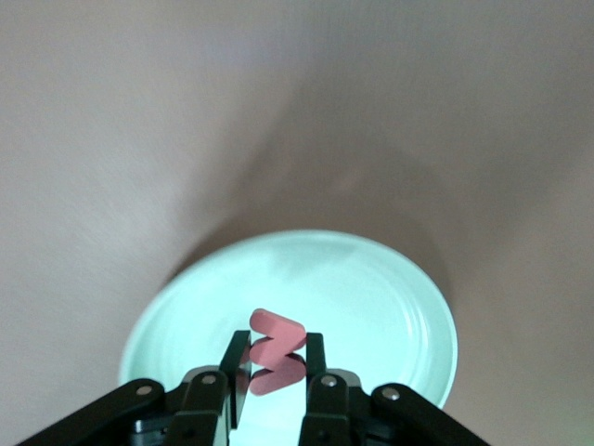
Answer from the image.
<question>Estimate how far from the lens the red m-like lowercase letter seen at <277, 339> is. Answer in centimetres. Just the number.</question>
<answer>15</answer>
<question>Estimate how far from the lens point <176, 401> is. Answer in centimetres. Just the number.</question>
<answer>11</answer>
<question>Estimate how far from the lens point <435, 97> is. Answer in centimetres. Just the number.</question>
<answer>20</answer>
<question>Estimate how far from the lens point <304, 183> is. Answer in centimetres. Just the number.</question>
<answer>20</answer>
<question>Estimate how far from the lens point <228, 43> is. Answer in centimetres. Just the number.</question>
<answer>17</answer>
